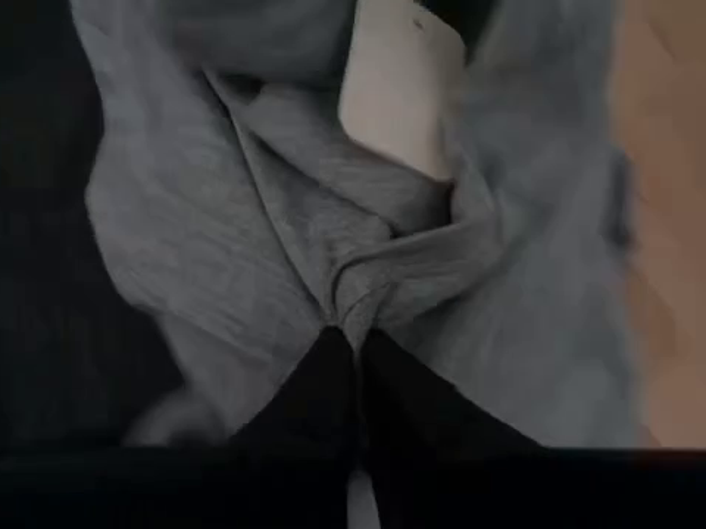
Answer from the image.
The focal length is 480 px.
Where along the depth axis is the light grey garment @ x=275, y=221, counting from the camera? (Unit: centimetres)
about 15.4 cm
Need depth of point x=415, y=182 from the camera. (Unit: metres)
about 0.156 m
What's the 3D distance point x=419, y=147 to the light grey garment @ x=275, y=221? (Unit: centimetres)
about 5.2 cm
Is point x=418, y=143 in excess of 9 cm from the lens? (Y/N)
Y
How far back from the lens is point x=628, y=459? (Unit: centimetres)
about 3.7 cm
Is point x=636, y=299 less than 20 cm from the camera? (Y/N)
N
